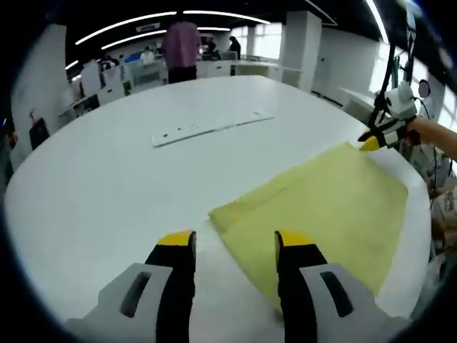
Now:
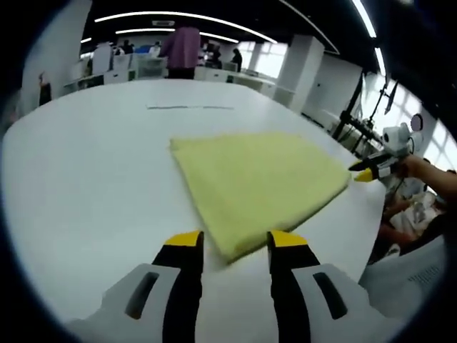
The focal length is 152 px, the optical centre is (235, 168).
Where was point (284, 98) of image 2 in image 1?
[293, 78]
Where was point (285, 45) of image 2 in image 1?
[280, 24]
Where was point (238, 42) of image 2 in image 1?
[230, 30]
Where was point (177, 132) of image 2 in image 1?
[226, 202]
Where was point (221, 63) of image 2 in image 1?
[218, 54]
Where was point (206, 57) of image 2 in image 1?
[201, 51]
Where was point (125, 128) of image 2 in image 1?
[130, 206]
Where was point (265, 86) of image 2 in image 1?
[272, 69]
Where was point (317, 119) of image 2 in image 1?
[327, 95]
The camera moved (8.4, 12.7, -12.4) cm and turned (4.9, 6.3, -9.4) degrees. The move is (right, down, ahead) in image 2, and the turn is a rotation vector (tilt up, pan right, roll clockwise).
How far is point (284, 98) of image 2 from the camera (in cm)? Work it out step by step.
Match in image 1: (293, 78)
Lens distortion: too large to triangulate
Estimated depth ~ 399.0 cm
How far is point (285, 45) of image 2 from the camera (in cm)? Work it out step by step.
Match in image 1: (280, 24)
Lens distortion: too large to triangulate
Estimated depth ~ 392.2 cm
